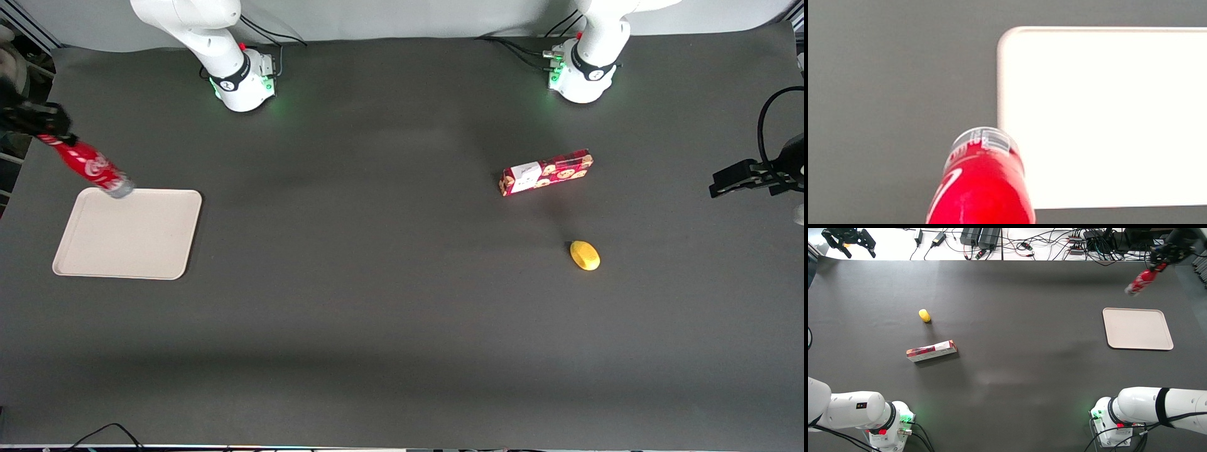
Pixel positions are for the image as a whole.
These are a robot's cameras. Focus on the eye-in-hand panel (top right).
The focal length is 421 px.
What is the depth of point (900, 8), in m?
0.580
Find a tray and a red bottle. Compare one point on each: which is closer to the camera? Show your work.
Tray: pixel (1135, 118), depth: about 62.1 cm
Red bottle: pixel (980, 211), depth: about 16.6 cm
Compare the depths: 16.6 < 62.1
Closer to the camera: red bottle
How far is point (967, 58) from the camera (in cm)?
59.6
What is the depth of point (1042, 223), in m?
0.642
